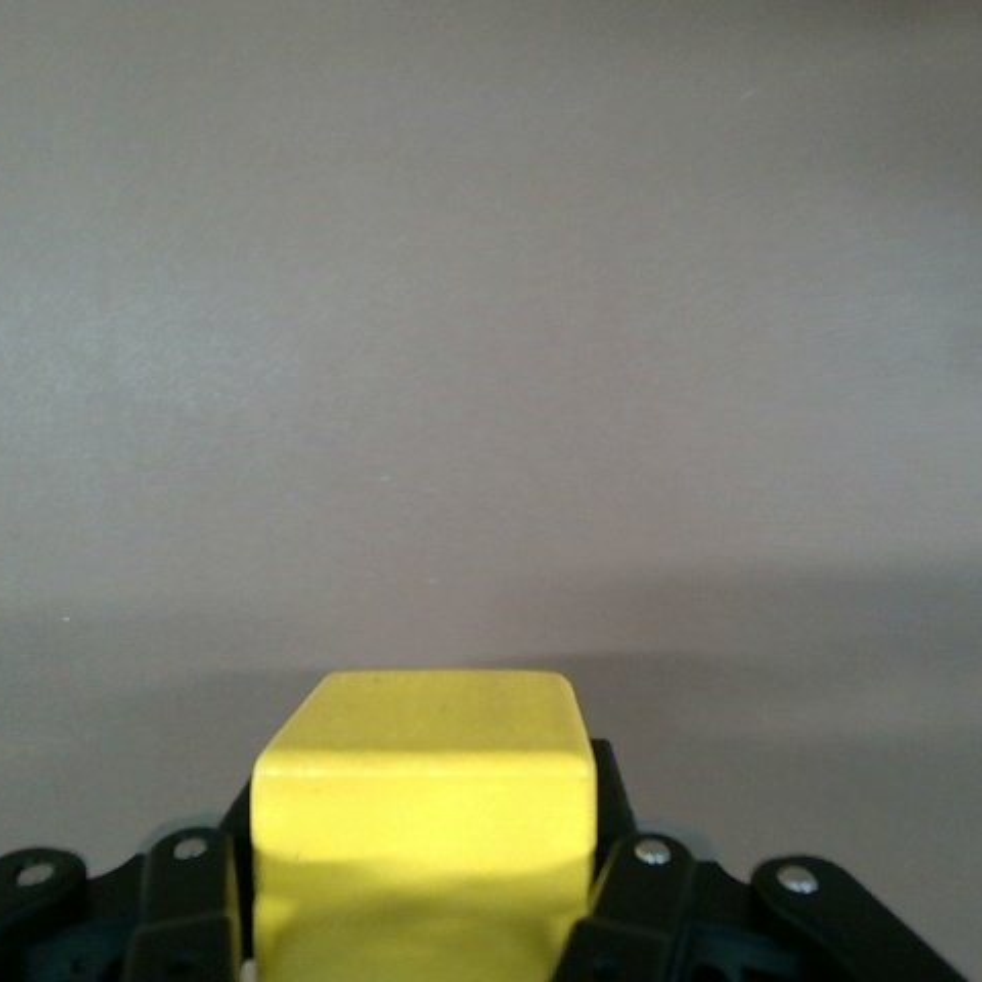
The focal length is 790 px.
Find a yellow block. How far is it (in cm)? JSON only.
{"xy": [424, 798], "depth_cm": 11.2}
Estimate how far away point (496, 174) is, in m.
0.22
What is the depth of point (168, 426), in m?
0.22
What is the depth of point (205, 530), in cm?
22.5
